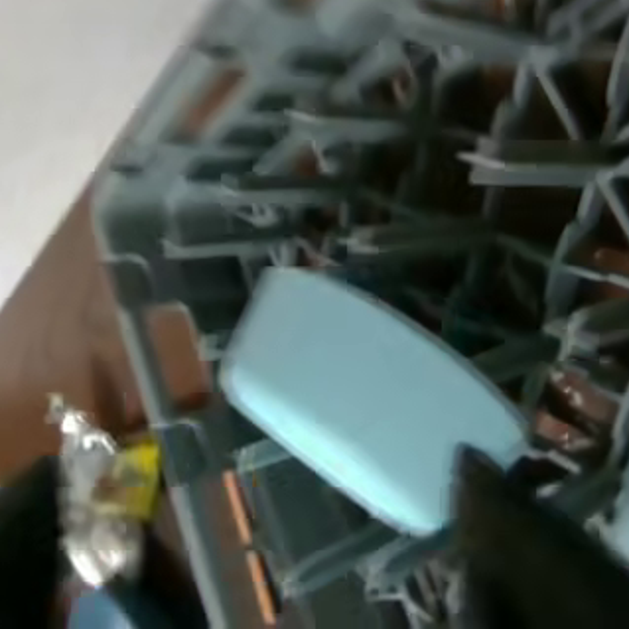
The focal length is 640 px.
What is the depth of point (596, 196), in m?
0.238
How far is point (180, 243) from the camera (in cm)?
38.0
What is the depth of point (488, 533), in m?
0.074
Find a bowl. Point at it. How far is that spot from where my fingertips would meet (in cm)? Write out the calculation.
Where the fingertips would meet: at (245, 506), depth: about 9.5 cm
Bowl: at (361, 420), depth: about 20.6 cm
Forward = object depth - fingertip depth = 20.6 - 9.5 = 11.1 cm
Right of the fingertips: about 3.7 cm
Down from the fingertips: about 1.3 cm
Distance = sqrt(forward^2 + right^2 + down^2) = sqrt(11.1^2 + 3.7^2 + 1.3^2) = 11.8 cm
